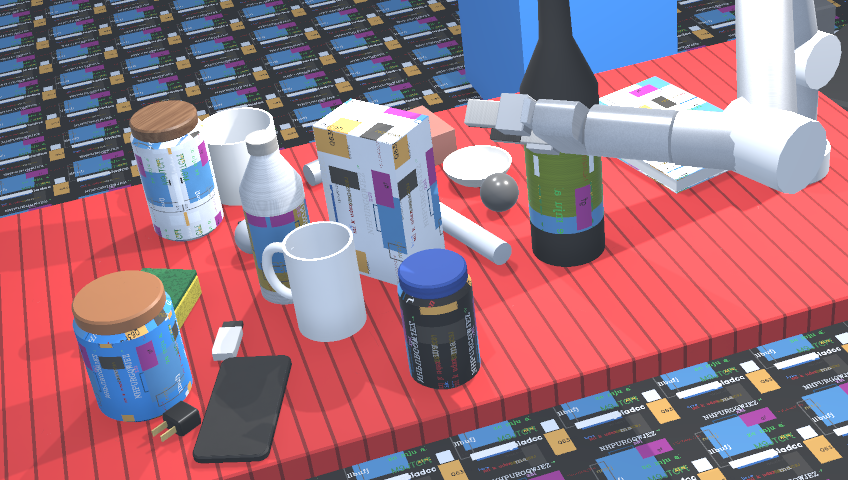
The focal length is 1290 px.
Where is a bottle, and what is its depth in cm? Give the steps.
Location: (271, 205)
Edge pixels: (246, 222), (307, 210)
Apparent size = √((307 - 246)² + (222 - 210)²) = 62 px
Physical size ≈ 6.1 cm
Distance from the camera = focal length · physical size / apparent size = 1290 · 6.1 / 62 = 126.9 cm
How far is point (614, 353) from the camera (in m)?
1.19
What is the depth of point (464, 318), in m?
1.13
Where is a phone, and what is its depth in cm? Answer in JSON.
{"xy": [243, 410], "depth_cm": 116.7}
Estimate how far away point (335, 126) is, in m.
1.26
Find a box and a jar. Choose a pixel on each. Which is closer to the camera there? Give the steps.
Box: at (380, 183), depth ≈ 125.5 cm
Jar: at (131, 345), depth ≈ 113.1 cm
Depths: 113.1 < 125.5
Closer to the camera: jar
